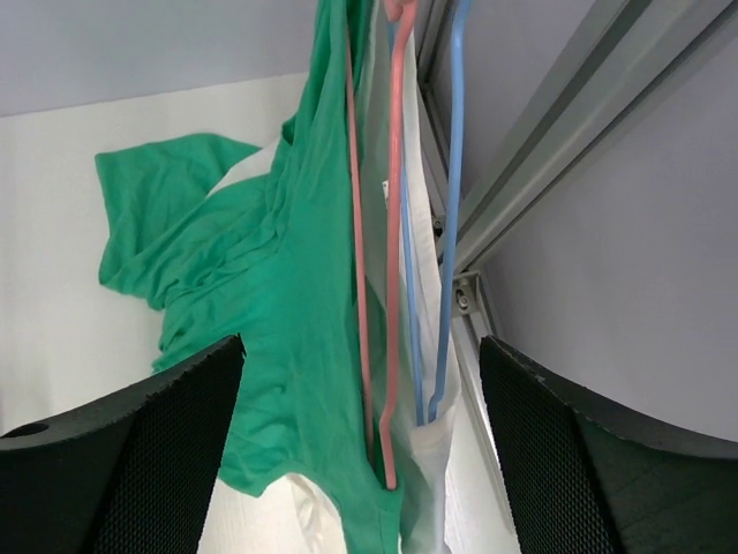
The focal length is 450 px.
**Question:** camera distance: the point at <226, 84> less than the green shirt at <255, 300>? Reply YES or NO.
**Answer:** NO

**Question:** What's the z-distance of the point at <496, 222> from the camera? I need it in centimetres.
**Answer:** 33.6 cm

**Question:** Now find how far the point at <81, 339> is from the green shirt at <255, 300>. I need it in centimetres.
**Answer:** 21.7 cm

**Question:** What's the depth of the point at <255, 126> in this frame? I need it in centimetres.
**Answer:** 58.9 cm

